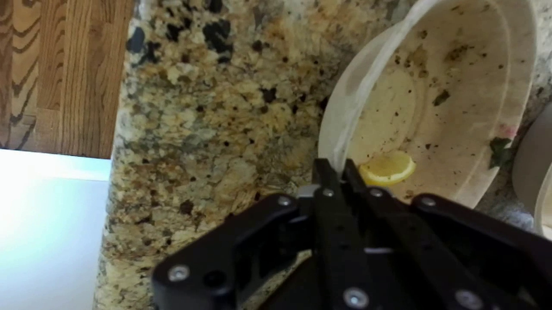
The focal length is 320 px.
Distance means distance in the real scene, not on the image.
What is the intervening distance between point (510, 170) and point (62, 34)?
1.206 metres

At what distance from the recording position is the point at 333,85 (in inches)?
9.23

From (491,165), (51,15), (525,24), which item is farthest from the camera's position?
(51,15)

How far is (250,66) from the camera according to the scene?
0.205m

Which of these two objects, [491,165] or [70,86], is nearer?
[491,165]

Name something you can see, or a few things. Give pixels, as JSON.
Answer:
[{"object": "lemon wedge", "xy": [388, 167]}]

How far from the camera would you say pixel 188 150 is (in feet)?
0.688

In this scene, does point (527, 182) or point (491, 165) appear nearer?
point (491, 165)

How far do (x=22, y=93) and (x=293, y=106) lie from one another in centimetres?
114.5

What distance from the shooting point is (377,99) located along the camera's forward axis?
247mm

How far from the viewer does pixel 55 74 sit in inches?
40.13

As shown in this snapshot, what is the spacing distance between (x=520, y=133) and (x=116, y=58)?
3.697 feet

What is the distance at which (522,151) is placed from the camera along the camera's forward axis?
1.174 feet

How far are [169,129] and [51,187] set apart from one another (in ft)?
3.484

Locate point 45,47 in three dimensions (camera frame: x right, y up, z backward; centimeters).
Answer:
(-72.5, 33.9, -99.0)

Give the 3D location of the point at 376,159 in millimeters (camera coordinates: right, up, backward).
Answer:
(84, -3, -269)

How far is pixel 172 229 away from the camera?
226 mm

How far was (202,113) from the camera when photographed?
205 millimetres
